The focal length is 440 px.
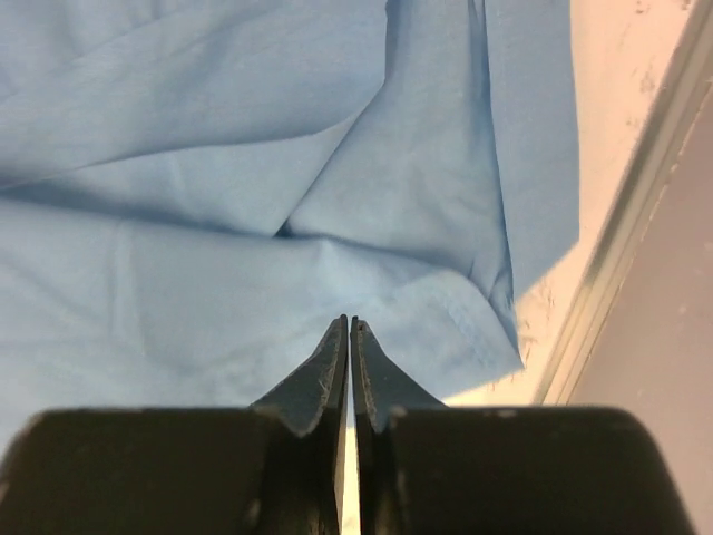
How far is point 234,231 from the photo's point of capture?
0.204 m

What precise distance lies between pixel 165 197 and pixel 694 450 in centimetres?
30.4

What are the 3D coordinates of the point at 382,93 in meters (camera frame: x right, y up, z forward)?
(0.013, 0.078, 0.193)

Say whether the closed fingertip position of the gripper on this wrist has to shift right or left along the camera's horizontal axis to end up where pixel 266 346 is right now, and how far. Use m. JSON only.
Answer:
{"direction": "left", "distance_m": 0.044}

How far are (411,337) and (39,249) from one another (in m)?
0.185

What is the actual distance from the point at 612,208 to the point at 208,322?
8.81 inches

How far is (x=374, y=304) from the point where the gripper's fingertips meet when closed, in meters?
0.083

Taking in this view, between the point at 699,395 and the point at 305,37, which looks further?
the point at 699,395

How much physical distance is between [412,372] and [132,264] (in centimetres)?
15.8

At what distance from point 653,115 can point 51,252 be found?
0.300 m

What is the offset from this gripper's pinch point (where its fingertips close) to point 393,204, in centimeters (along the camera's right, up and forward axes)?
(2.1, 5.2, 6.4)

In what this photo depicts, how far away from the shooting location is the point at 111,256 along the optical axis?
0.198m

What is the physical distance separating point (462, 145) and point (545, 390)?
6.66 inches

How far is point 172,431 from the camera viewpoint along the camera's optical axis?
33mm

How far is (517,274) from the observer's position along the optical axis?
24.0 cm

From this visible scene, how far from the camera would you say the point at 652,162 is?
23.4cm

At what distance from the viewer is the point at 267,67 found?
18.2 centimetres

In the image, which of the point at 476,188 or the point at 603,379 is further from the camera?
the point at 603,379

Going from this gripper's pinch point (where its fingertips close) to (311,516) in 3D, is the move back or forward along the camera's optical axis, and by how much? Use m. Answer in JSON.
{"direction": "back", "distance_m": 0.092}

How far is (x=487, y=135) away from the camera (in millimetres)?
209

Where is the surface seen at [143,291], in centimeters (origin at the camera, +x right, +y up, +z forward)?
(-10.1, -1.1, 20.7)

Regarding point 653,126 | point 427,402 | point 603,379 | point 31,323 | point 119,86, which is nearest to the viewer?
point 427,402

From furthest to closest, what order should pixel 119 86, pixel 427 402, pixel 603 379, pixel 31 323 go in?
pixel 603 379 > pixel 31 323 > pixel 119 86 > pixel 427 402

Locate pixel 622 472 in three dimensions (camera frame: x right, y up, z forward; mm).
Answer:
(19, -14, 31)

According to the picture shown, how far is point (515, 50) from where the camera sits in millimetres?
197

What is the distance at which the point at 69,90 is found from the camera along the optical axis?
0.173 meters

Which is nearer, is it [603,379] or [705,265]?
[705,265]
